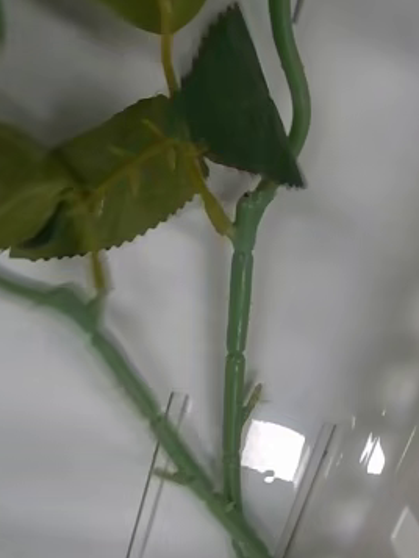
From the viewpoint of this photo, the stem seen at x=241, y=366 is 17 cm away.
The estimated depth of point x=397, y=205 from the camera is 16 cm.
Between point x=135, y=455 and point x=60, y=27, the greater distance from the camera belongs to point x=135, y=455.
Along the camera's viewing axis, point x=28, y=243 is 15 cm out.
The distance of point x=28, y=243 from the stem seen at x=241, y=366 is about 6 cm.
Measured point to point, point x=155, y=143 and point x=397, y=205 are 6 cm apart.
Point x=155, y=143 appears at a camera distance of 14 cm.
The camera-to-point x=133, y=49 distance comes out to 14 cm.
